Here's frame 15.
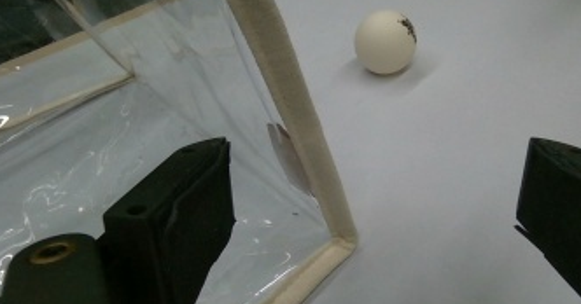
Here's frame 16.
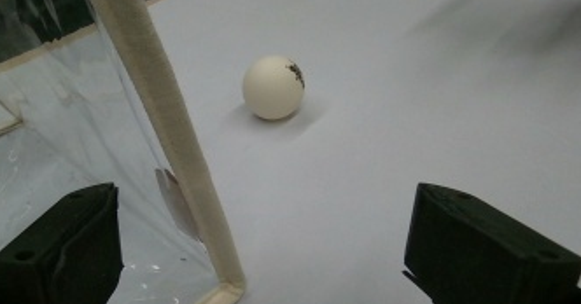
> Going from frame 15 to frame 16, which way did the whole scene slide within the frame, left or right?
left
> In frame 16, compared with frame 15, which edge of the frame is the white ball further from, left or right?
right
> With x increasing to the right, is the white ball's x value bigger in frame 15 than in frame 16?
yes
